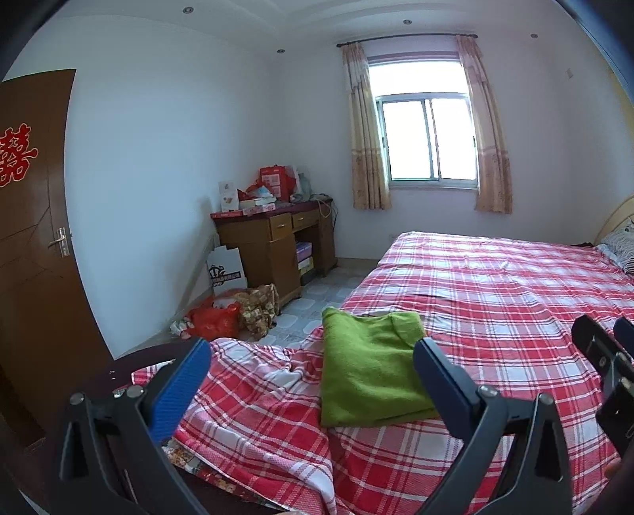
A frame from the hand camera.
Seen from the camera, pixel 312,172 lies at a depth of 2.533 m.
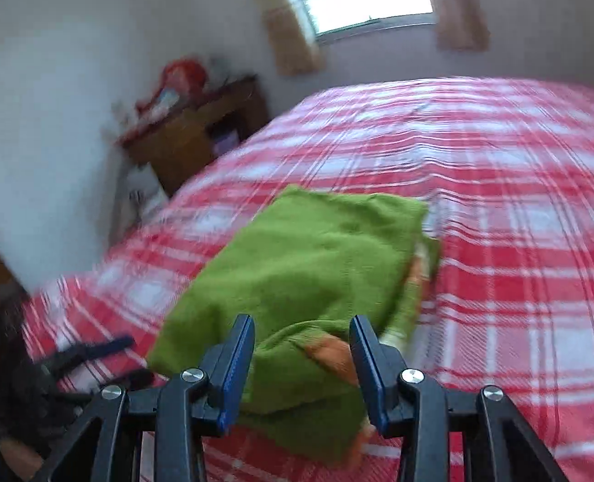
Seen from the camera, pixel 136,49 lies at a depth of 1.633 m.
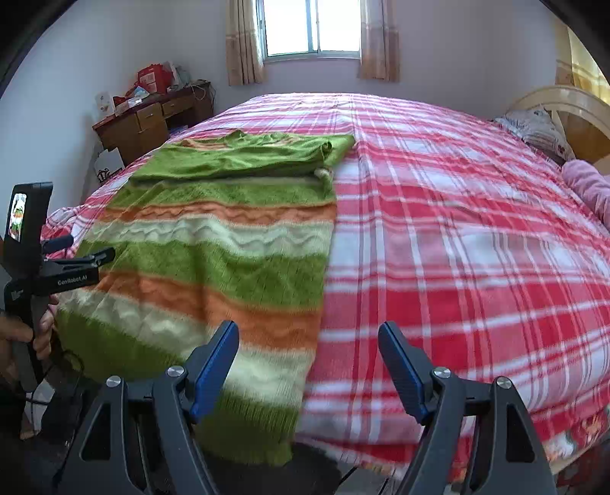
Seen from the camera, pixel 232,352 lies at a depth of 0.101 m.
